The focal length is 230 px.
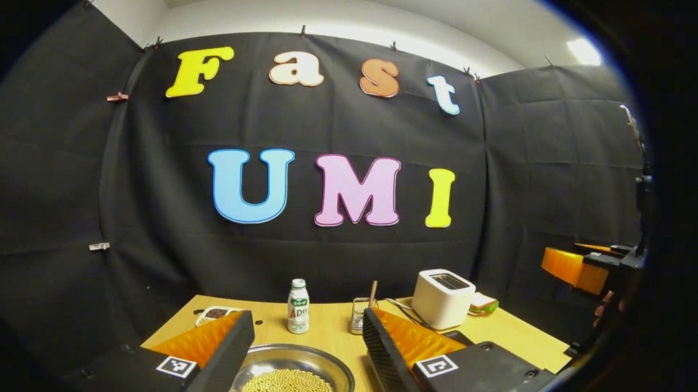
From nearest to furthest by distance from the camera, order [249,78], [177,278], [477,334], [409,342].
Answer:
[409,342]
[477,334]
[177,278]
[249,78]

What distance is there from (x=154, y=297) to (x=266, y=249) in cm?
57.9

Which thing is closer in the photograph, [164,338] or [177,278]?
[164,338]

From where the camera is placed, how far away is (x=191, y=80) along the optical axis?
74.9 cm

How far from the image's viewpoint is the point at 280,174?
0.84m

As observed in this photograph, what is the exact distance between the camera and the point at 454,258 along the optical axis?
3.440 feet

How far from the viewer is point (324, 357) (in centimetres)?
42.6

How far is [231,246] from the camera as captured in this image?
0.78m

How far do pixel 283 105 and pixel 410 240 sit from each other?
846 millimetres

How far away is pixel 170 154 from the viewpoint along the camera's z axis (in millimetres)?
725

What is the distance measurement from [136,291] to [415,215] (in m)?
1.30

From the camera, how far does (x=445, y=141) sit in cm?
103.1

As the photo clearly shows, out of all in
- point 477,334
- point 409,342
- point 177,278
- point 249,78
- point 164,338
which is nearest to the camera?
point 409,342

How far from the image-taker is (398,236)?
3.166 feet

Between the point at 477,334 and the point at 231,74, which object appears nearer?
the point at 477,334

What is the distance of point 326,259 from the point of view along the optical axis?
880 millimetres

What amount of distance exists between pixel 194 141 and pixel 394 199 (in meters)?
0.88

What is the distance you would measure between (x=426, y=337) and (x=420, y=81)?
121.6 centimetres

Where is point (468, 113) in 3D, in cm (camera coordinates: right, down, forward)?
(66.9, -50.6, 105.7)

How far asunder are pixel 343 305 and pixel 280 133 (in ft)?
2.65

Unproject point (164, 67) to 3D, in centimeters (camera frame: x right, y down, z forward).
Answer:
(-88.4, -79.4, 71.0)

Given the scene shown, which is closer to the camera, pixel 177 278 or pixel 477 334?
pixel 477 334

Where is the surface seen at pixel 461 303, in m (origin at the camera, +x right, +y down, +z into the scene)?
(0.355, 0.348, 0.557)
